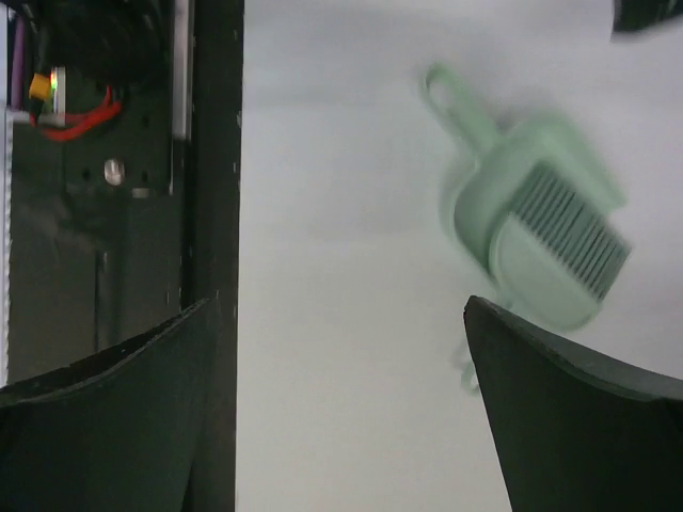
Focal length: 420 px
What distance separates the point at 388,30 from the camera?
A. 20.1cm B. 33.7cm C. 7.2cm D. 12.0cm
B
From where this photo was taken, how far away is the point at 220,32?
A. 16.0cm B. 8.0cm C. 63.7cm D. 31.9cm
D
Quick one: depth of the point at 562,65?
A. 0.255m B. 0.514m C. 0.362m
C
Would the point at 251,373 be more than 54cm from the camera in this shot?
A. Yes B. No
B
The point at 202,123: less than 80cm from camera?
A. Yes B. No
A
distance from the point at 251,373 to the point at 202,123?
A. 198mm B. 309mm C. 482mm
A
